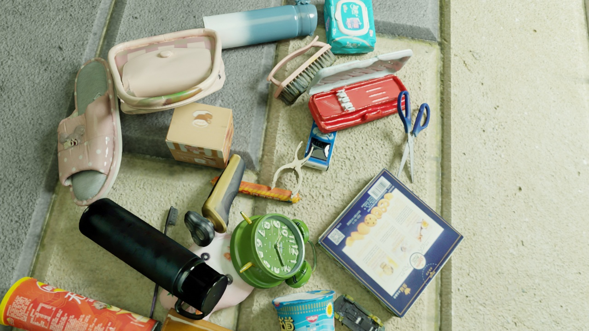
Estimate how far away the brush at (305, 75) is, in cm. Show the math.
Edges: (327, 43), (274, 97)
Actual size across the line of sight ≈ 14.3 cm
Size in pixels = sqrt((327 - 274)^2 + (97 - 43)^2) = 76 px
Focal length ≈ 420 px
Distance from the camera = focal length * actual size / size in pixels = 420 * 14.3 / 76 = 79.0 cm
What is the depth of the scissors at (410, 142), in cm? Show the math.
Edges: (400, 92), (400, 174)
Actual size across the line of sight ≈ 15.3 cm
Size in pixels = 174 - 92 = 82 px
Distance from the camera = focal length * actual size / size in pixels = 420 * 15.3 / 82 = 78.4 cm
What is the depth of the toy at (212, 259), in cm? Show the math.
Edges: (160, 301), (233, 265)
Actual size across the line of sight ≈ 13.0 cm
Size in pixels = sqrt((233 - 160)^2 + (301 - 265)^2) = 81 px
Distance from the camera = focal length * actual size / size in pixels = 420 * 13.0 / 81 = 67.4 cm
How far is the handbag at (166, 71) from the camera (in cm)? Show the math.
Edges: (113, 82), (223, 60)
Actual size across the line of sight ≈ 18.1 cm
Size in pixels = sqrt((223 - 113)^2 + (82 - 60)^2) = 112 px
Distance from the camera = focal length * actual size / size in pixels = 420 * 18.1 / 112 = 67.9 cm
